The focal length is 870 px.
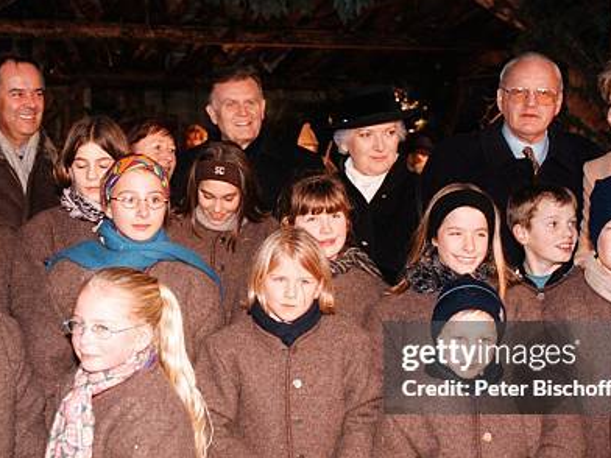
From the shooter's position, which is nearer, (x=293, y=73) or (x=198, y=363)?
(x=198, y=363)

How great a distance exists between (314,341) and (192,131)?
18.6 feet

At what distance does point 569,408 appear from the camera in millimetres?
3266

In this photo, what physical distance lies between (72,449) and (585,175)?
9.66 feet

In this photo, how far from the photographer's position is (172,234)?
428 cm

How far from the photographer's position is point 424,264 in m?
3.66

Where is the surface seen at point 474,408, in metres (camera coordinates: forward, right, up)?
(3.18, 0.62, -0.66)

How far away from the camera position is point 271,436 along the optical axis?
3266 millimetres

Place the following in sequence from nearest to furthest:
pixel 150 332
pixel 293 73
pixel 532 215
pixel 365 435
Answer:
pixel 150 332 < pixel 365 435 < pixel 532 215 < pixel 293 73

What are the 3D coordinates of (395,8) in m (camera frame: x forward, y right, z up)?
(9.84, 1.01, 2.47)

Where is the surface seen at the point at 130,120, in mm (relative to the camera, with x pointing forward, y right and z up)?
(6349, -1281, 790)

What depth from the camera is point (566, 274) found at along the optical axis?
367 centimetres

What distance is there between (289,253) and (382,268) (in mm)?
1366

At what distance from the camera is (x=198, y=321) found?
3635 mm

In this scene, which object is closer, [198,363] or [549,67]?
[198,363]

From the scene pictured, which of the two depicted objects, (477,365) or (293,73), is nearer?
(477,365)

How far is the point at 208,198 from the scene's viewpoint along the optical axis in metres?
4.24

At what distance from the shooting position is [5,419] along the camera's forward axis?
10.1 ft

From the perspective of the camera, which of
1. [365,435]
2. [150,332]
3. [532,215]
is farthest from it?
[532,215]

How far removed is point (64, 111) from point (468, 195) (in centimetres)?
1214

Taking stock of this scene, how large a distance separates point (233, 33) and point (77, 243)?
678 cm

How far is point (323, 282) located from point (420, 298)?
1.38ft

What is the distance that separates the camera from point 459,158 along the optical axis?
182 inches
